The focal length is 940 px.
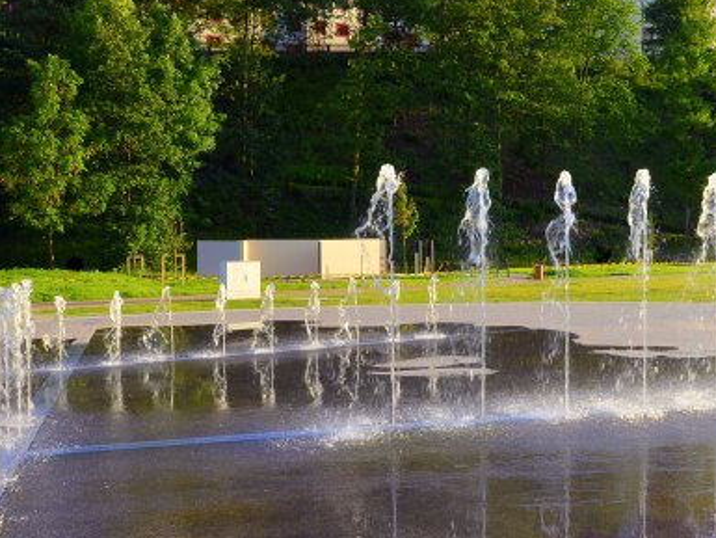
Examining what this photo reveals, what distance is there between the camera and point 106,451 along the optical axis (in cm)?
993

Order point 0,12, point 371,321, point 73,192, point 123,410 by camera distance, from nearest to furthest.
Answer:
1. point 123,410
2. point 371,321
3. point 73,192
4. point 0,12

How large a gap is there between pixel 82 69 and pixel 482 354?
31539mm

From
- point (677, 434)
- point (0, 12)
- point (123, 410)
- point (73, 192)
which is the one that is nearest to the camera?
point (677, 434)

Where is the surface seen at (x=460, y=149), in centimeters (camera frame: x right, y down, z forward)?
(519, -604, 4723)

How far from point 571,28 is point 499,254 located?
15.1m

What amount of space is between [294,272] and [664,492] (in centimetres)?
3128

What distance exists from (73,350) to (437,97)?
33383mm

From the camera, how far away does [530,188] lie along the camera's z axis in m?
57.9

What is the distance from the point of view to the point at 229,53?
52785 millimetres

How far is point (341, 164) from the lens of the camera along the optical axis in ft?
182

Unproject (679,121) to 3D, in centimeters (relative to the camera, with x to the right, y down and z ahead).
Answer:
(1886, -864, 5334)

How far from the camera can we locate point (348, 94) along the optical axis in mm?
48776

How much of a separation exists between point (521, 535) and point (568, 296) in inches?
962

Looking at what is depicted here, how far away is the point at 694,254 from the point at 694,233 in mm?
3208

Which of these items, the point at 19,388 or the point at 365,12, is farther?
the point at 365,12

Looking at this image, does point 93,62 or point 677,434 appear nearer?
point 677,434

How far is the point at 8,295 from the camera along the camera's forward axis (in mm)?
18464

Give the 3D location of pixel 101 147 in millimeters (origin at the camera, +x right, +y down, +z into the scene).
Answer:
(-10770, -5127, 41027)

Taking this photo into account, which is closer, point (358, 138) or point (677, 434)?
point (677, 434)

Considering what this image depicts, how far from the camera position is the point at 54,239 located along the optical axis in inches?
1770

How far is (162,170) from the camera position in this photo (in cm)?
4400

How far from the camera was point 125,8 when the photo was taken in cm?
4254
